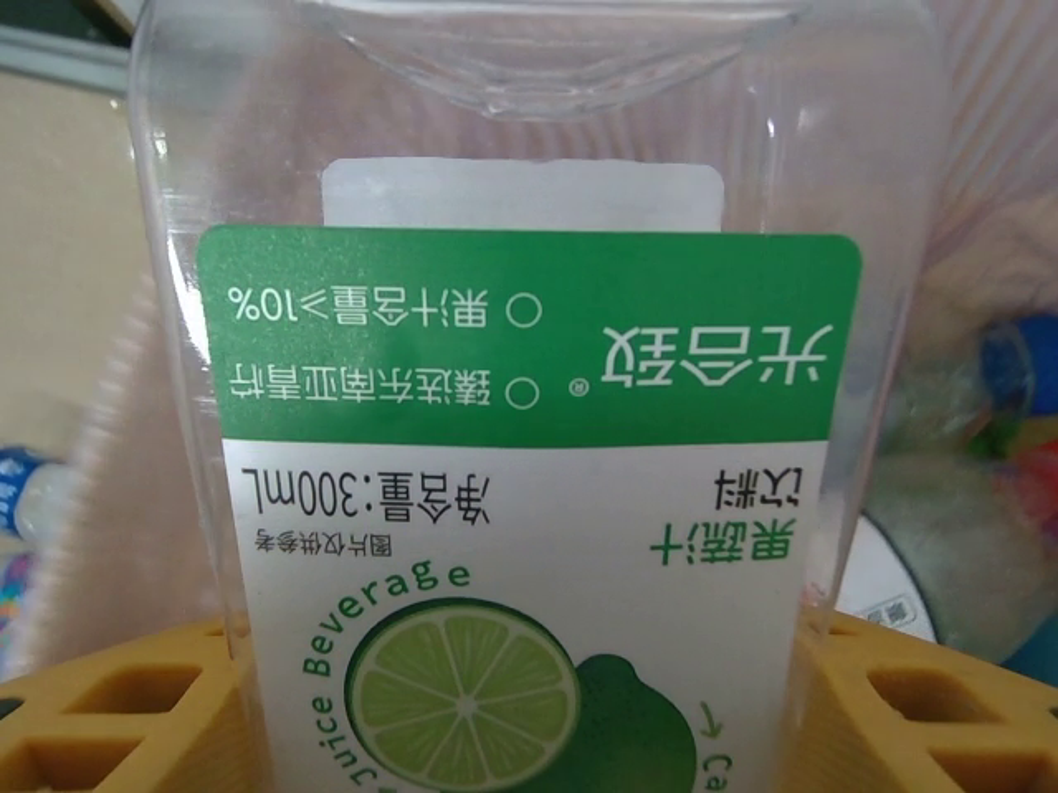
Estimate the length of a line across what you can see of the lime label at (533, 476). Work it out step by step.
True span: about 5.4 cm
Edge pixels: (228, 476), (820, 476)
Span in the image = 820 - 228 = 592 px
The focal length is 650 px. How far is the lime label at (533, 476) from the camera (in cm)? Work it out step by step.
Depth = focal length * true span / span in the image = 650 * 5.4 / 592 = 5.9 cm
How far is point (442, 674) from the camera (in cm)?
6.1
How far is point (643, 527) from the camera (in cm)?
5.9
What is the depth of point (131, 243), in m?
0.49
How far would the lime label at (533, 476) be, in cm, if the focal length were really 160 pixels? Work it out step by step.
Depth = focal length * true span / span in the image = 160 * 5.4 / 592 = 1.5 cm
